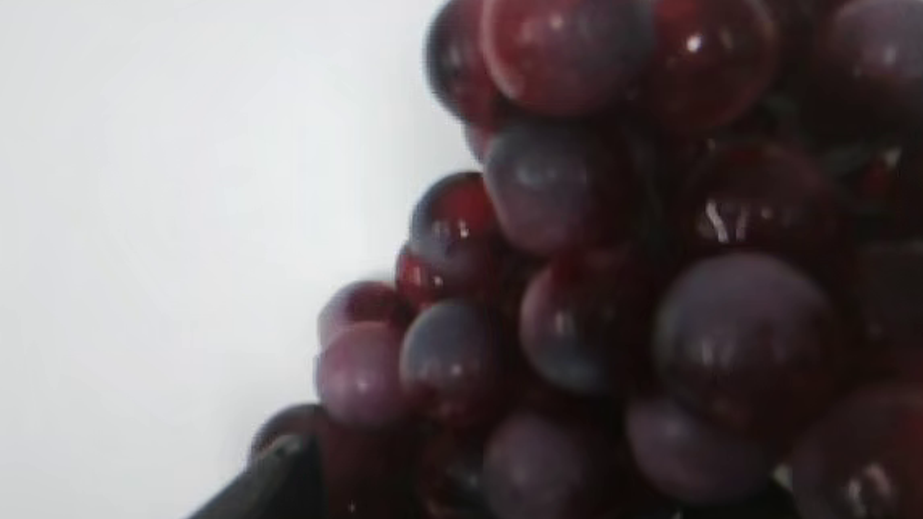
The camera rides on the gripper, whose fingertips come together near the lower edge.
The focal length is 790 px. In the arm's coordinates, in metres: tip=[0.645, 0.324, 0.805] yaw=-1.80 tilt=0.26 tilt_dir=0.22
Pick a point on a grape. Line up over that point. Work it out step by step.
Grape: pixel (896, 474)
Spot straight below the gripper: (501, 513)
Error right in the image ≈ 0.043 m
Error up in the image ≈ 0.021 m
Image right, in the arm's axes = (cos(yaw), sin(yaw)) = (cos(-1.80), sin(-1.80)) = (-0.227, -0.974)
Image up, in the arm's axes = (-sin(yaw), cos(yaw)) = (0.974, -0.227)
Move = error right × image right + error up × image up = 0.043 × (-0.227, -0.974) + 0.021 × (0.974, -0.227) = (0.011, -0.047) m
Goal = tip + move = (0.645, 0.324) + (0.011, -0.047) = (0.656, 0.277) m
Length of the move = √(0.011² + (-0.047)²) = 0.048 m
Lined up before the move (within 0.02 m)? 0.048 ≥ 0.02, so no
